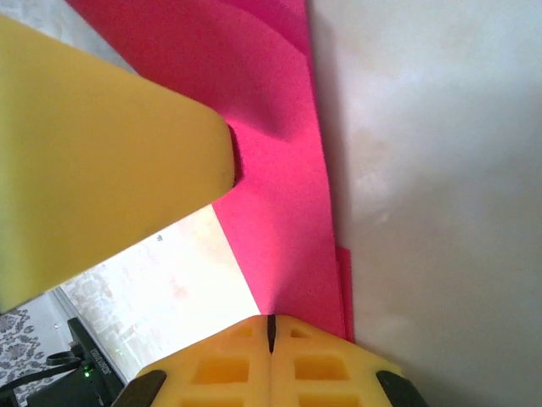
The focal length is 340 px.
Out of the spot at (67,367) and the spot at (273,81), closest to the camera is the spot at (273,81).
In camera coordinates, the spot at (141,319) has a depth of 195 mm.
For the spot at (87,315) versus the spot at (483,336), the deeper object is the spot at (87,315).
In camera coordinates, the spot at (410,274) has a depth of 60 mm.
